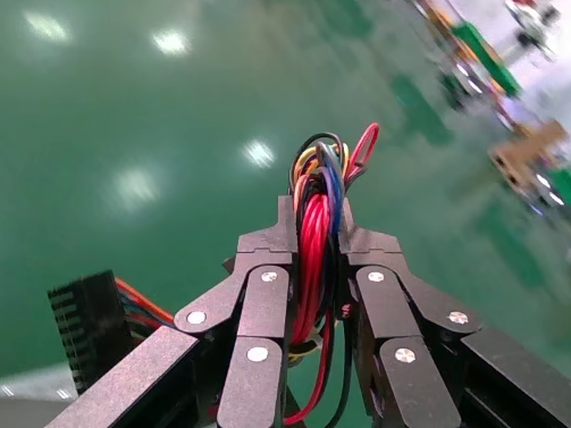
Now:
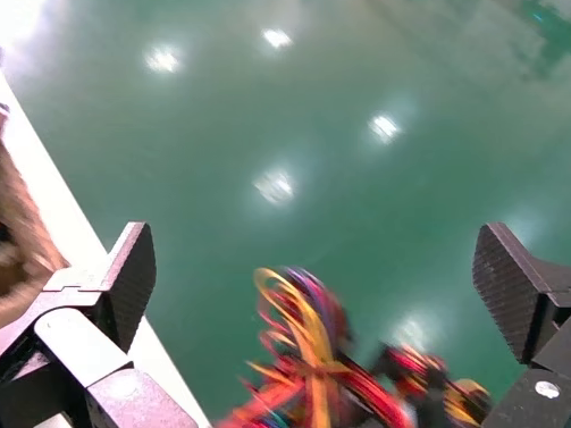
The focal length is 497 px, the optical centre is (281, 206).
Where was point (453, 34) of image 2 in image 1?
[331, 92]
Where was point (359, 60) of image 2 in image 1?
[241, 95]
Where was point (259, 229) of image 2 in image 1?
[105, 241]
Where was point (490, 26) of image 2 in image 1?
[364, 93]
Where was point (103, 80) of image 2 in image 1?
out of view
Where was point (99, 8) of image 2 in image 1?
out of view
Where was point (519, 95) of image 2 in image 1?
[371, 162]
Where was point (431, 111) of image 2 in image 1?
hidden
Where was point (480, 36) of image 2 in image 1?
[353, 100]
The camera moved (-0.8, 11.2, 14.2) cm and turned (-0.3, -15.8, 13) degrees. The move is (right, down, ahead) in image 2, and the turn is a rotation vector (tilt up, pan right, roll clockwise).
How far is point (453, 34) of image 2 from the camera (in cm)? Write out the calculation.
In image 1: (331, 92)
Lens distortion: small
Without the rotation = (331, 92) rotated by (0.3, 15.8, -13) degrees = (446, 57)
Disparity in y = 57 − 34 = 23 px
Pixels from centre = 57 − 206 = -149 px
Depth = (focal length × move down − pixels from centre × move ahead) / disparity = (497 × 11.2 − (-149) × 14.2) / 23 = (5566.4 − (-2115.8)) / 23 = 7682.2 / 23 = 334.0 cm
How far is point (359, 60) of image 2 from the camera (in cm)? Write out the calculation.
In image 1: (241, 95)
Lens distortion: small
Without the rotation = (241, 95) rotated by (0.3, 15.8, -13) degrees = (353, 88)
Disparity in y = 88 − 60 = 28 px
Pixels from centre = 88 − 206 = -118 px
Depth = (focal length × move down − pixels from centre × move ahead) / disparity = (497 × 11.2 − (-118) × 14.2) / 28 = (5566.4 − (-1675.6)) / 28 = 7242 / 28 = 258.6 cm
